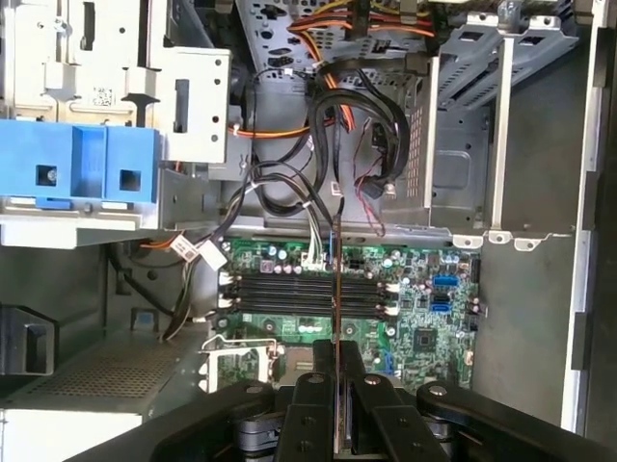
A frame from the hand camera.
sensor-to-surface at [151, 151] distance (m) = 0.194
estimated depth of the surface at [516, 422] (m) = 0.090
the surface at [227, 428]/the surface at [121, 34] closer to camera = surface at [227, 428]
the surface at [543, 362] depth from viewpoint (m) = 0.266
farther from camera (the surface at [354, 372] vs the surface at [152, 61]) = surface at [152, 61]
the surface at [151, 151] ↔ the surface at [354, 372] distance (m) = 0.146
real distance the surface at [152, 61] to the surface at [121, 34] (m) = 0.022
distance from the surface at [516, 422] to the surface at [543, 362] (m) = 0.215
